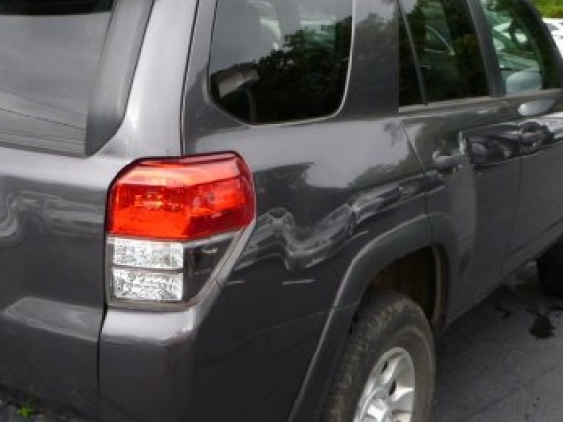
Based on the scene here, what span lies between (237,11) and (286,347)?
0.87m

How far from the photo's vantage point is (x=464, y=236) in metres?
3.05

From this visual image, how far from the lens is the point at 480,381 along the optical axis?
388 cm

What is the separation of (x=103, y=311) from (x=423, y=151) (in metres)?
1.27

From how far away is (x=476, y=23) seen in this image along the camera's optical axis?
3479mm

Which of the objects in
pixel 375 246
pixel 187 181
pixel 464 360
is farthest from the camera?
pixel 464 360

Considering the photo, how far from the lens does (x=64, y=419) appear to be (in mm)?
2031

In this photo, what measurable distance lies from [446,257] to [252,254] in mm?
1147

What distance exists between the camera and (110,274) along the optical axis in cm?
191

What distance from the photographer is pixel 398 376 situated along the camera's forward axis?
275cm

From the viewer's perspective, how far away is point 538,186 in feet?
12.4

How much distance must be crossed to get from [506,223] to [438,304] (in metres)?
0.63

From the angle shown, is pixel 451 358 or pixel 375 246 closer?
pixel 375 246

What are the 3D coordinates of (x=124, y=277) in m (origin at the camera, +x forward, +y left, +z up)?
(1.90, 0.36, -0.15)

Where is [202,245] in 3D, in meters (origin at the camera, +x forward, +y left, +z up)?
(1.92, 0.18, -0.08)

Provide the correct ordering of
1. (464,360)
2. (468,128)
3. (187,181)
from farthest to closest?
(464,360)
(468,128)
(187,181)

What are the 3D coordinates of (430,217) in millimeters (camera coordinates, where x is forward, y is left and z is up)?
(2739, -467, -21)

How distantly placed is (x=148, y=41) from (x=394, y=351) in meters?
1.25

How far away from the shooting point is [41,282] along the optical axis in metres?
1.96

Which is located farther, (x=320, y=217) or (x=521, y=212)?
(x=521, y=212)

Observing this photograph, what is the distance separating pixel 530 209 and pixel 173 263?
7.39 ft

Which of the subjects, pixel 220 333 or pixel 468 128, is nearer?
pixel 220 333

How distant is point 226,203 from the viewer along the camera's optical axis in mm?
1962
